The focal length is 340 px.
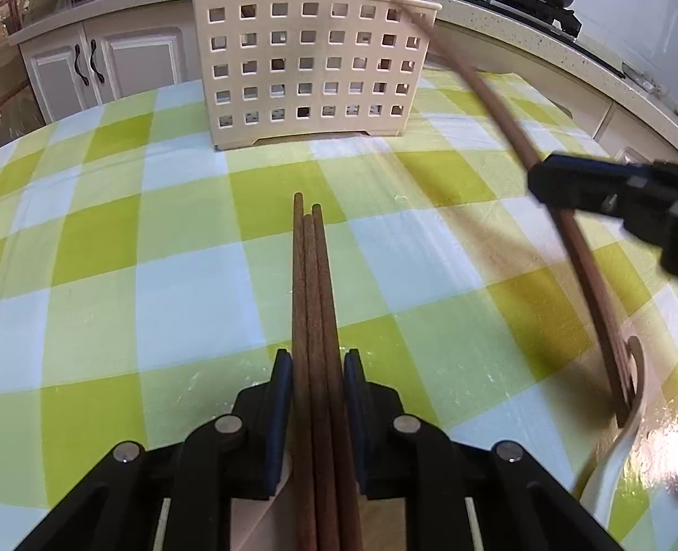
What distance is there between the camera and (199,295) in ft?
0.472

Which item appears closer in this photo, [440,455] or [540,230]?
[440,455]

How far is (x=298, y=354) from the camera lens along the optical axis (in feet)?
0.427

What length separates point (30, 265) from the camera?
5.42 inches

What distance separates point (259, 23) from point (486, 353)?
0.669ft

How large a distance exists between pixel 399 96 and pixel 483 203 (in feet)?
0.303

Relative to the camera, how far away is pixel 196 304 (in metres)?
0.141

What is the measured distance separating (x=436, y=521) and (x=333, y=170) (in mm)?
192

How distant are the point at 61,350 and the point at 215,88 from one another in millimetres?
166

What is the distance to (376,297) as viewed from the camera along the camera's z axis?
0.506 feet

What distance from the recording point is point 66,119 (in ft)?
0.763

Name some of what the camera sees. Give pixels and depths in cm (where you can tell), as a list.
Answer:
- cream perforated utensil holder (303, 44): 16.0 cm
- white spoon (614, 460)
- bench (45, 268): 13.8 cm
- pale flat utensil (254, 537): 9.0 cm
- kitchen counter (529, 35): 34.3 cm

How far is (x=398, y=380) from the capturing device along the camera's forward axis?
0.434 feet

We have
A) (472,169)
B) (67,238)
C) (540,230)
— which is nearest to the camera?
(67,238)

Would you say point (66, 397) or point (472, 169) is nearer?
point (66, 397)

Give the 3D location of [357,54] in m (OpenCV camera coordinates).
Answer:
(0.013, -0.134, 0.174)

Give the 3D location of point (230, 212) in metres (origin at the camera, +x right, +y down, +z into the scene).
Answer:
(-0.059, -0.035, 0.175)

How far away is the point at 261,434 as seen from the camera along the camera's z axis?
77mm
